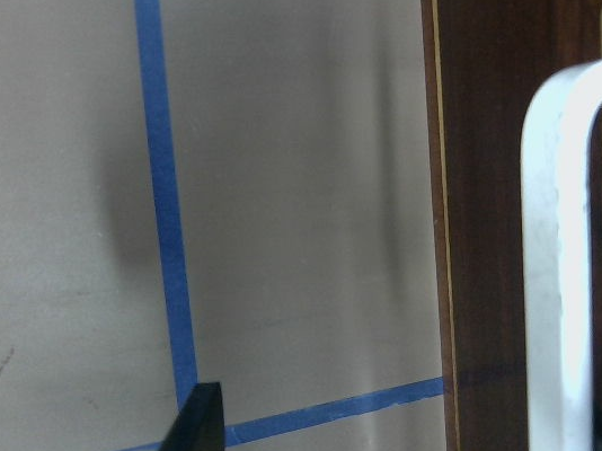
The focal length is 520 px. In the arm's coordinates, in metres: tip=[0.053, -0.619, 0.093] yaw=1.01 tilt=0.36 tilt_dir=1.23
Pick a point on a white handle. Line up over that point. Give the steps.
White handle: pixel (564, 106)
Where the gripper would land: (295, 317)
Gap right in the image ≈ 0.026 m
Gap up in the image ≈ 0.080 m
Image right, in the arm's axes = (cos(yaw), sin(yaw)) = (cos(1.01), sin(1.01)) = (0.532, 0.847)
Image up, in the arm's axes = (-sin(yaw), cos(yaw)) = (-0.847, 0.532)
Move = gap right × image right + gap up × image up = 0.026 × (0.532, 0.847) + 0.080 × (-0.847, 0.532) = (-0.054, 0.065) m
Target = tip + move = (0.053, -0.619) + (-0.054, 0.065) = (-0.001, -0.554) m
Length of the move = √((-0.054)² + 0.065²) = 0.085 m
Lined up before moving (within 0.02 m)? 0.085 ≥ 0.02, so no
